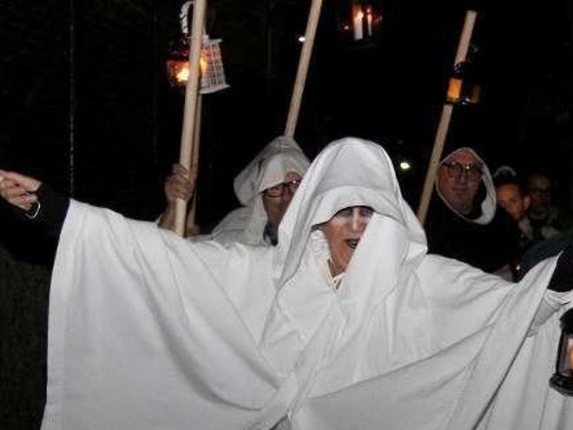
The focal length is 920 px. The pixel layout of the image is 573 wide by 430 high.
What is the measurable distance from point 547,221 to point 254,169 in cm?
418

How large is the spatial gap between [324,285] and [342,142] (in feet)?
2.12

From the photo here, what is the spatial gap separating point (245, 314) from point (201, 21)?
1310 millimetres

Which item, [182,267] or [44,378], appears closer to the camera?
[182,267]

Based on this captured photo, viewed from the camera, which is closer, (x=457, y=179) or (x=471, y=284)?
(x=471, y=284)

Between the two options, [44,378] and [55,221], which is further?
[44,378]

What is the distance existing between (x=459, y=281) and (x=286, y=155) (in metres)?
2.01

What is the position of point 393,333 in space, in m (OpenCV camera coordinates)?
(0.47, 0.52, 4.04)

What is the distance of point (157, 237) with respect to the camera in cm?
399

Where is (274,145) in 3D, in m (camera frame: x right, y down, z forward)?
(-0.08, -0.46, 6.08)

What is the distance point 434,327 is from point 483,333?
240 mm

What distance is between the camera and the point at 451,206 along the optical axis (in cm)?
622

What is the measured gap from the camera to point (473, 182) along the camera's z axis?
20.8 ft

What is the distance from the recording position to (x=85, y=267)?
388cm

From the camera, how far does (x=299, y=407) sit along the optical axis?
3981mm

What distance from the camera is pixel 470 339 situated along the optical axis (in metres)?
3.95

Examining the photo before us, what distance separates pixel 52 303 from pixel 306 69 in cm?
216

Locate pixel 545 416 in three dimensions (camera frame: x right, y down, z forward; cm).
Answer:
(116, 90, 409)

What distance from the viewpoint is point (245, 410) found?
4036mm

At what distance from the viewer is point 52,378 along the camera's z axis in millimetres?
3911

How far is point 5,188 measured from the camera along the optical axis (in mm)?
3493
